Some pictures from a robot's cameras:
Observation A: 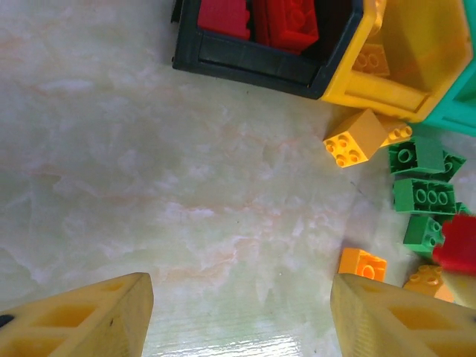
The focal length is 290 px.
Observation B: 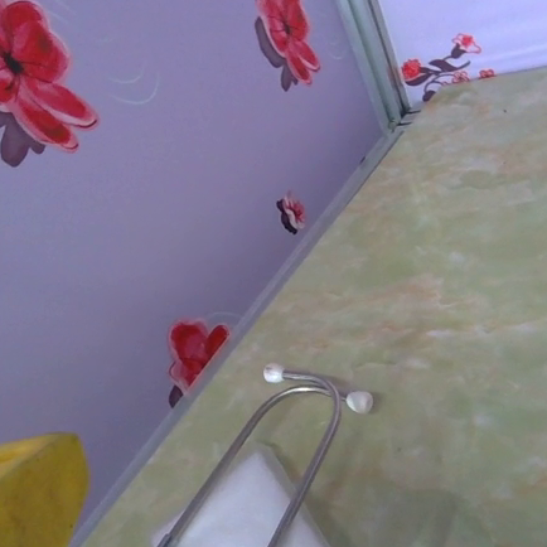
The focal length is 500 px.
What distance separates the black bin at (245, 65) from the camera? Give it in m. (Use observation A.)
0.208 m

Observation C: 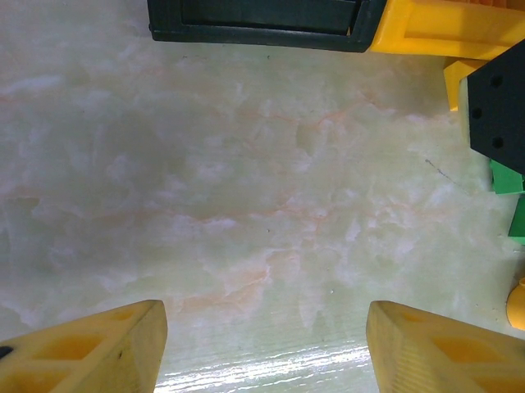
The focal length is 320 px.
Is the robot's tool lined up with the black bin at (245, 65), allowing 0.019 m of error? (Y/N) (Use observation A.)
N

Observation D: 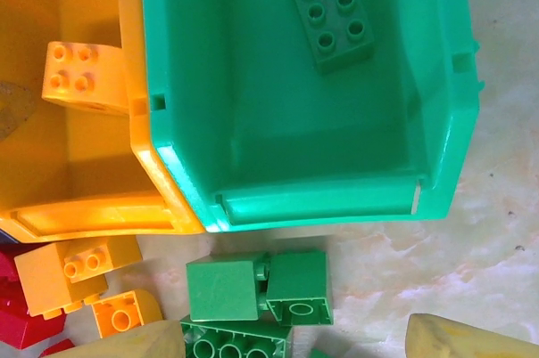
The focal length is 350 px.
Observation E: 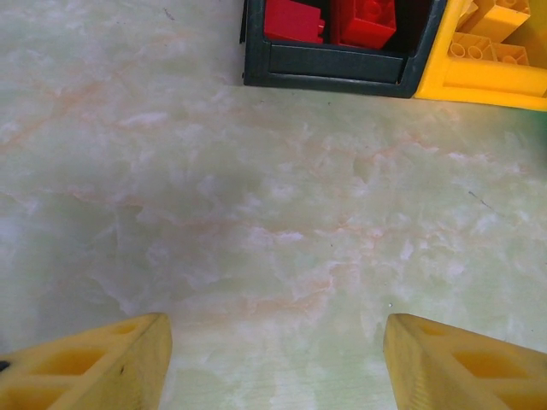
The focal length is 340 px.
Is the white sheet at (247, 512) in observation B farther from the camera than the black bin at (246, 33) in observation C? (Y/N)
Y

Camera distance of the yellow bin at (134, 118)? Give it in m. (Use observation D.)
0.141 m

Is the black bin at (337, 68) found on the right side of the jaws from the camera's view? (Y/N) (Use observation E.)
Y

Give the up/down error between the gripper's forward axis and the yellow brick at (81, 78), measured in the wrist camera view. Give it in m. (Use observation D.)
0.053 m up

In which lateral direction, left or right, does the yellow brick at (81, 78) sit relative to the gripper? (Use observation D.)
Left

